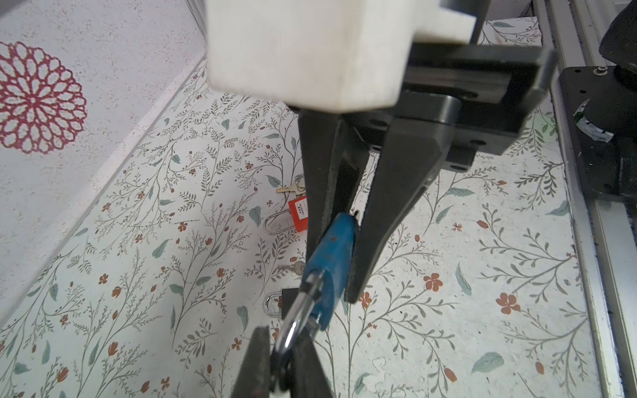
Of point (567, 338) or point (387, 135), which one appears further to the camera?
point (567, 338)

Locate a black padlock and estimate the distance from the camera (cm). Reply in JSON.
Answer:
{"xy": [284, 299], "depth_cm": 30.7}

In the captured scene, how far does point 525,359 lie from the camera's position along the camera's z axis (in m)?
0.263

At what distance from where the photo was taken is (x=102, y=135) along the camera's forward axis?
499mm

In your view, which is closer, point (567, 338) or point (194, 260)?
point (567, 338)

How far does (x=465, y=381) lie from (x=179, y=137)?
56.2 cm

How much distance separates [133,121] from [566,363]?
770 mm

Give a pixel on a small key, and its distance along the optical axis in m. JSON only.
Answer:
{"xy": [292, 189], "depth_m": 0.397}

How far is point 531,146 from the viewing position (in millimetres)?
373

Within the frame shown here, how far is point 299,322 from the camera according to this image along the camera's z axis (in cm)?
8.8

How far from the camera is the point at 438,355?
0.887ft

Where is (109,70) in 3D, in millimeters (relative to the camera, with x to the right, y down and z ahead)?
(-445, -258, 491)

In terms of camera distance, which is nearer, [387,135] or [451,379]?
[387,135]

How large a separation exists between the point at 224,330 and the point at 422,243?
252 millimetres

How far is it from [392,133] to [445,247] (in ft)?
0.843

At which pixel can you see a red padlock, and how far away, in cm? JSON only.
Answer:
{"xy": [299, 212], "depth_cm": 35.0}

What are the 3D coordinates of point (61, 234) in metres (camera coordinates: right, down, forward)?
(-0.486, 0.063, 0.430)

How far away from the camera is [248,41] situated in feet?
0.139

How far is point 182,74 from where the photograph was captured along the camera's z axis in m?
0.650

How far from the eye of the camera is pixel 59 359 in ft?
1.025
